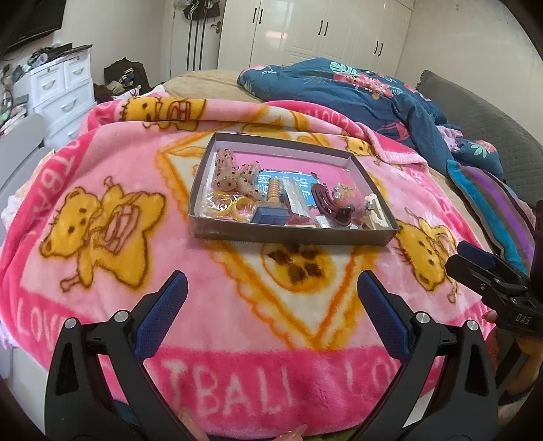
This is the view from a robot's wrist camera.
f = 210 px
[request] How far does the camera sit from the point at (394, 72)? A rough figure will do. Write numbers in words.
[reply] Two thousand twenty-seven millimetres
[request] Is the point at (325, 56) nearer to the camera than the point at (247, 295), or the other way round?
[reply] The point at (247, 295)
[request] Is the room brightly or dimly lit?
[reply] Brightly lit
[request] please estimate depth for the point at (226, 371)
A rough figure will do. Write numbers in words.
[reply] One hundred forty-eight millimetres
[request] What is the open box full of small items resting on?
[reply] It is resting on a pink patterned blanket spread over the bed.
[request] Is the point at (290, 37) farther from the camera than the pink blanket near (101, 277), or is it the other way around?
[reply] The point at (290, 37)
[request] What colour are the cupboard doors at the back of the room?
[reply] White or cream
